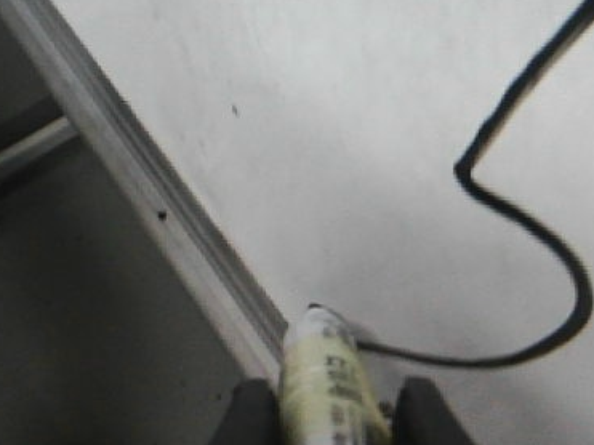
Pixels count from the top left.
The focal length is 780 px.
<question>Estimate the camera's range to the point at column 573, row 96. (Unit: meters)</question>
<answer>Looks like 0.151 m.</answer>
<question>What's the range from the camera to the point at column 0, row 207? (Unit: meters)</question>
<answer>1.348 m or so.</answer>
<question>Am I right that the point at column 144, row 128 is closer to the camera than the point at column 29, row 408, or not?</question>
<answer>Yep.</answer>
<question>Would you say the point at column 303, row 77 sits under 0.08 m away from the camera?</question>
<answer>Nope.</answer>
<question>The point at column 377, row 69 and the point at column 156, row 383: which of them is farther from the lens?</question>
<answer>I think the point at column 156, row 383.</answer>
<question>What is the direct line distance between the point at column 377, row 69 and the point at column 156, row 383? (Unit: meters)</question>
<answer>The distance is about 1.075 m.</answer>
